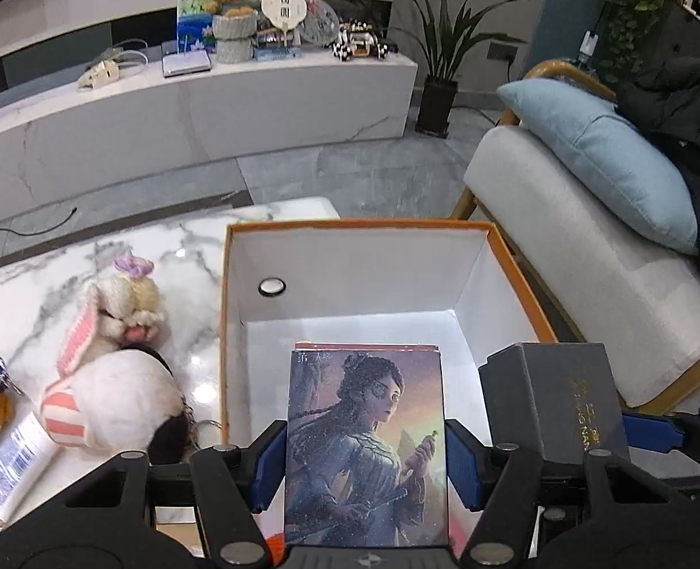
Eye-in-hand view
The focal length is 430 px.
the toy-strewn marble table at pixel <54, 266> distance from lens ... 40.1 cm.
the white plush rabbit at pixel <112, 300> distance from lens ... 29.0 cm.
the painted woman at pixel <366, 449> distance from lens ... 12.8 cm.
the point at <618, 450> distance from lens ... 16.8 cm.
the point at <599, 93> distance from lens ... 75.5 cm.
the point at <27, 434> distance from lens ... 24.4 cm.
